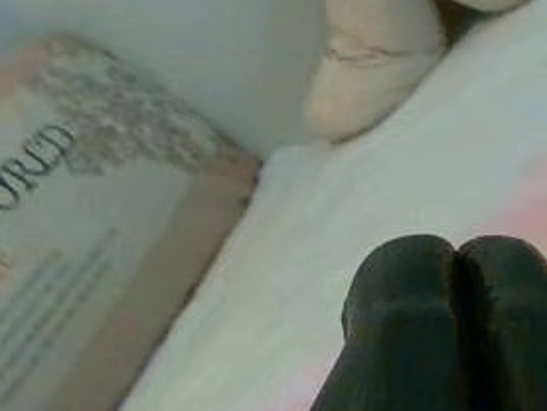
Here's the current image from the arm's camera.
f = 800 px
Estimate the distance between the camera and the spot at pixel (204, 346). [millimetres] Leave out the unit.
958

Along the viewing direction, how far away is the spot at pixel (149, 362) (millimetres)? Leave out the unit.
1085

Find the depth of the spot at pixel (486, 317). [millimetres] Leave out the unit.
77

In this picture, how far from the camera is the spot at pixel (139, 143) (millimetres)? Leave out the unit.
1334

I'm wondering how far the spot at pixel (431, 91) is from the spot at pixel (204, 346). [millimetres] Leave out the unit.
437

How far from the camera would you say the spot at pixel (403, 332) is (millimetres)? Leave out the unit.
71

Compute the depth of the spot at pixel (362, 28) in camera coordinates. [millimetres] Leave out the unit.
1112

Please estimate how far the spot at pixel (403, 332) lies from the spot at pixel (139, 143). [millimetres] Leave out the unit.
1288

